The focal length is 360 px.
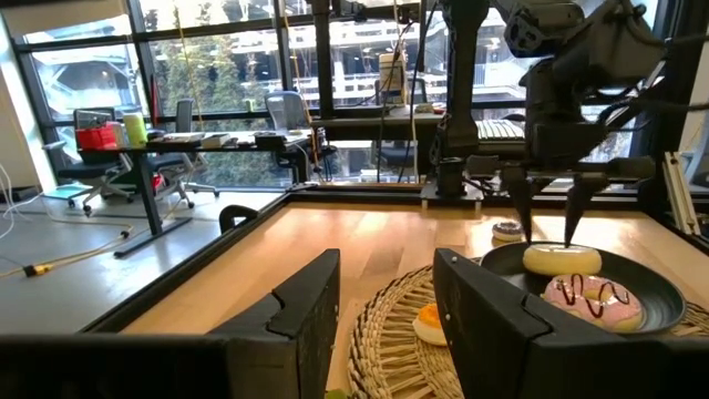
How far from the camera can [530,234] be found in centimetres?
42.4

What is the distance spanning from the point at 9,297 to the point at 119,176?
2.039 metres

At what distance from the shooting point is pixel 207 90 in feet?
11.912

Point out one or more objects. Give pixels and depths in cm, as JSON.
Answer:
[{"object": "cream donut", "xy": [562, 261], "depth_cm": 42.3}]

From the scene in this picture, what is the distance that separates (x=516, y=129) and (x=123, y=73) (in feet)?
14.219

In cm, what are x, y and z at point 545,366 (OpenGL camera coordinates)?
(2.9, -2.5, -5.5)

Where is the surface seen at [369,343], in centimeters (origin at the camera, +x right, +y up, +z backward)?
(1.2, -14.2, -36.4)

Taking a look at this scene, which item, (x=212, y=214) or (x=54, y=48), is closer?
(x=212, y=214)

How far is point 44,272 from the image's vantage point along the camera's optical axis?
2721 millimetres

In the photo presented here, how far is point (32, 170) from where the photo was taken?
14.786 feet

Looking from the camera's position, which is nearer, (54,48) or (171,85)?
(171,85)

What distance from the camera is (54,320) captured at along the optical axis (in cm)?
207.6

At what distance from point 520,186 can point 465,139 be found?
301mm

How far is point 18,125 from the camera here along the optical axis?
170.65 inches

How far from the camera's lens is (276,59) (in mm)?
3347

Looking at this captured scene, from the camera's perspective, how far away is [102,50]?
153.98 inches

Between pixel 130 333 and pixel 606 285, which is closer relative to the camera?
pixel 606 285

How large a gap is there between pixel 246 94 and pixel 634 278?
3.620 metres
